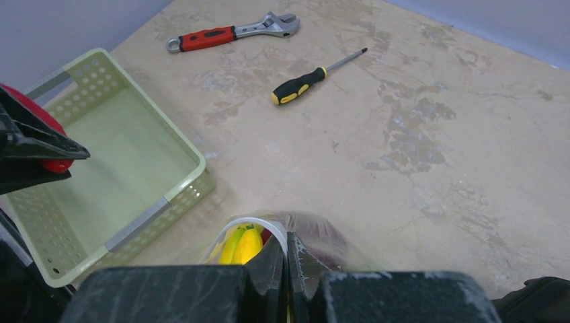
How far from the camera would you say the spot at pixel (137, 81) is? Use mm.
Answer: It's 531 mm away.
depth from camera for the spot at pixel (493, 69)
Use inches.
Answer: Around 19.2 in.
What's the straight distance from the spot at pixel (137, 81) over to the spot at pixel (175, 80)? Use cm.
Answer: My estimate is 7.3 cm.
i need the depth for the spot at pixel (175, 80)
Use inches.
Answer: That's 20.7 in.
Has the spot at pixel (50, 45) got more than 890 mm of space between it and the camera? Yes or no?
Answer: No.
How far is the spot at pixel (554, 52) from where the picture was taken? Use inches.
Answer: 19.0 in from the camera.
